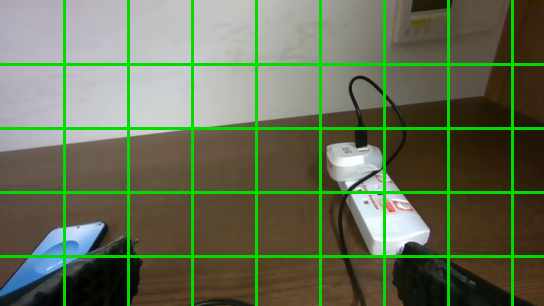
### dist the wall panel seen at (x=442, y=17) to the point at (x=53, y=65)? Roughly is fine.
About 30 inches

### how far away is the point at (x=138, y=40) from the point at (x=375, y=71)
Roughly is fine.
About 19 inches

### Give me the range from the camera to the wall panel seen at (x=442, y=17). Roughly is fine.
About 21 inches

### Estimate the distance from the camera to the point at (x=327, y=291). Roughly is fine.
About 10 inches

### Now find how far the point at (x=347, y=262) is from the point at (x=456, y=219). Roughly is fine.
About 6 inches

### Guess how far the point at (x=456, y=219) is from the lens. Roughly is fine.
About 13 inches

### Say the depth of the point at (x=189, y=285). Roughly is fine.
About 11 inches

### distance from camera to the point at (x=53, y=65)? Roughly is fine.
About 21 inches

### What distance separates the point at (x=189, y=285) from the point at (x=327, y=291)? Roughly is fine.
About 5 inches

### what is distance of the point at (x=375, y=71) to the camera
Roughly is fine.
About 23 inches

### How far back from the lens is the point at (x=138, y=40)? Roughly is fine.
About 21 inches

